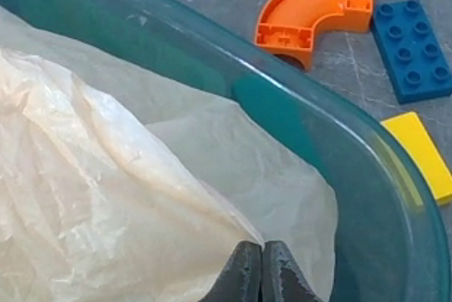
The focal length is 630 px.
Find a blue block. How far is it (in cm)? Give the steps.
Position in the image: (414, 62)
Edge pixels: (384, 60), (436, 41)
Size in the image = √((436 - 384)² + (60 - 41)²) = 55 px
Physical size ≈ 3.1 cm
Distance = focal length × physical size / size in the image = 630 × 3.1 / 55 = 35.5 cm
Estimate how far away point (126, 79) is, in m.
0.180
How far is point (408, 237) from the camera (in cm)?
22.4
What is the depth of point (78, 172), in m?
0.137
